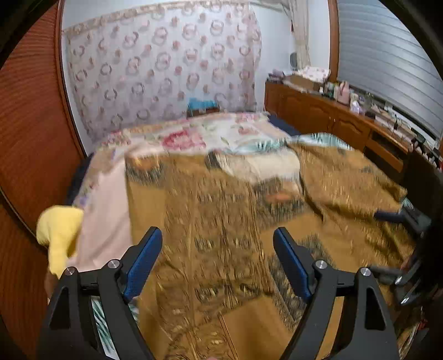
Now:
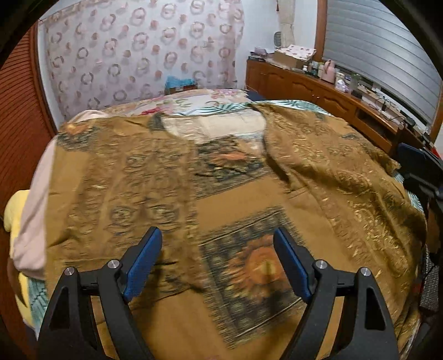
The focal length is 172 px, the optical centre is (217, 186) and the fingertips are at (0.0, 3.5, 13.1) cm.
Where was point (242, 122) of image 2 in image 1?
[282, 162]
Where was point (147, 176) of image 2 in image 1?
[220, 212]
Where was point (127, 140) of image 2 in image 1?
[193, 178]
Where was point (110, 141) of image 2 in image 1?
[178, 178]
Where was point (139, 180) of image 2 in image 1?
[214, 216]
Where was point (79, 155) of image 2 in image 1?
[154, 190]
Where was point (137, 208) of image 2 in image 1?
[218, 239]
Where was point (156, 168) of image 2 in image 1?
[226, 206]
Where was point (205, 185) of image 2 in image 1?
[265, 221]
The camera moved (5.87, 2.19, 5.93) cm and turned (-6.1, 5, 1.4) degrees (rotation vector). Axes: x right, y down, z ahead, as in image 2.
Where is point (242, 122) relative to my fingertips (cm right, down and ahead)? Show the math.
Same point in image 1: (282, 162)
Lens distortion: too large to triangulate
Depth by eye ≈ 28.1 cm
Right of the camera ≈ 4.3 cm
Down from the camera ≈ -11.1 cm
Offset = (right, down, depth) − fingertips = (4.3, -11.1, 28.1) − (0.0, 3.5, 13.1) = (4.3, -14.6, 15.0) cm
Between the fingers? no
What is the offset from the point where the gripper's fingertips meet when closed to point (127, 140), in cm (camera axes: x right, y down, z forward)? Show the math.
Same point in image 1: (193, 178)
Lens distortion: too large to triangulate
Depth by eye ≈ 19.9 cm
Right of the camera ≈ -11.9 cm
Down from the camera ≈ -6.0 cm
Offset = (right, down, depth) − fingertips = (-11.9, -6.0, 19.9) − (0.0, 3.5, 13.1) = (-11.9, -9.5, 6.8) cm
Between the fingers? no
